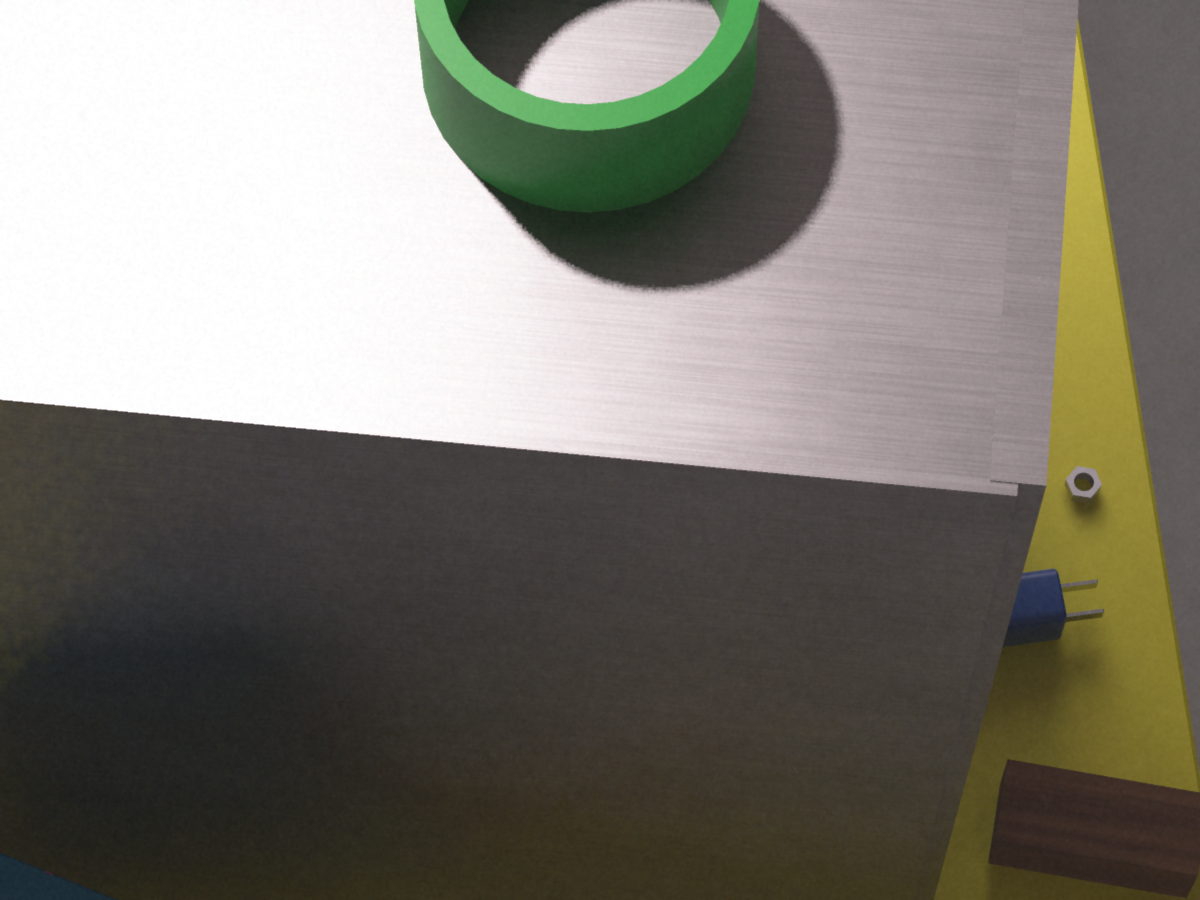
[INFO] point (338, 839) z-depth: 1.36 m.
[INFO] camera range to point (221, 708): 1.23 m.
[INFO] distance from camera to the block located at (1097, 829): 1.49 m.
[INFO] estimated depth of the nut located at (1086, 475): 1.57 m.
